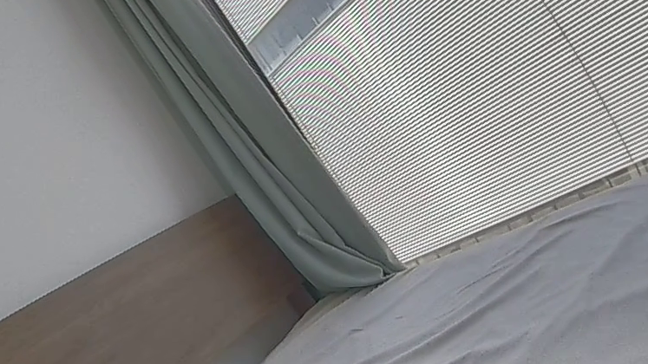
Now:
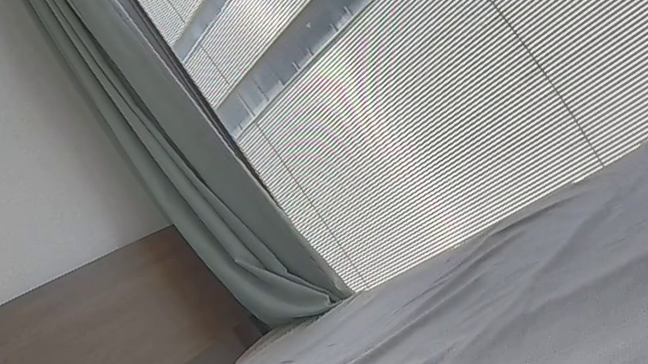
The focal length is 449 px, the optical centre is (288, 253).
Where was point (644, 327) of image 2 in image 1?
out of view
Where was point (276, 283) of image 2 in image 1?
[333, 254]
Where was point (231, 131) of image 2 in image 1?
[284, 100]
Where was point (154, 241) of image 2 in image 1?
[218, 210]
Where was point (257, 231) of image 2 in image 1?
[317, 205]
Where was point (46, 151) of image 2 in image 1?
[110, 122]
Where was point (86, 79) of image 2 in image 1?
[147, 50]
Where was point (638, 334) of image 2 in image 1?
out of view
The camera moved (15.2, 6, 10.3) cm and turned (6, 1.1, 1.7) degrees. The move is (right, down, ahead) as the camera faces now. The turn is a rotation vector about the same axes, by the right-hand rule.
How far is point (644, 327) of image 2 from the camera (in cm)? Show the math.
In image 1: out of view, so can't triangulate
Depth by eye ≈ 27.7 cm
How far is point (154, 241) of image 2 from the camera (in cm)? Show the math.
In image 1: (218, 210)
Lens distortion: small
Without the rotation = (218, 210) rotated by (-6, -1.1, -1.7) degrees = (209, 259)
Parallax in x = 209 − 154 = 55 px
Pixels from centre = 209 − 288 = -79 px
Depth = (focal length × move right − pixels from centre × move ahead) ÷ parallax = (449 × 15.2 − (-79) × 10.3) ÷ 55 = (6824.8 − (-813.7)) ÷ 55 = 7638.5 ÷ 55 = 138.9 cm
